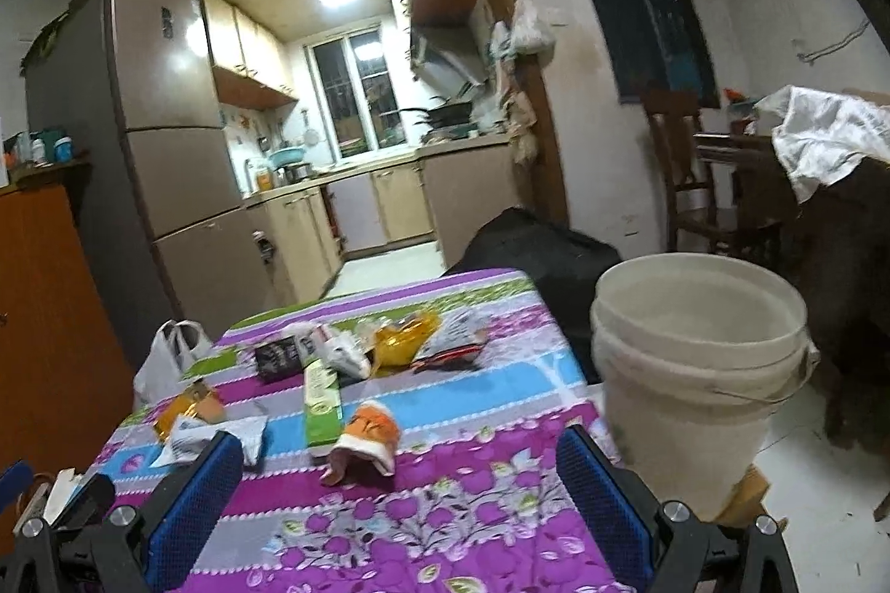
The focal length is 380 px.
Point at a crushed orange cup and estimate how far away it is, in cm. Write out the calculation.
Position in the image: (369, 434)
Edge pixels: (337, 440), (395, 457)
Size in pixels = sqrt((395 - 337)^2 + (457 - 440)^2) = 60 px
True size: about 4.7 cm
Distance = focal length * true size / size in pixels = 380 * 4.7 / 60 = 29.8 cm
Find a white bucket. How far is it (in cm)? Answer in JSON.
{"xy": [700, 367], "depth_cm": 22.1}
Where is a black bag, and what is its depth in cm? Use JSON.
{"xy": [527, 250], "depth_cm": 136.3}
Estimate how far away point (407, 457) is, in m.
0.30
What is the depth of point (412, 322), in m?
0.44
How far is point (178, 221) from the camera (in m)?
0.98
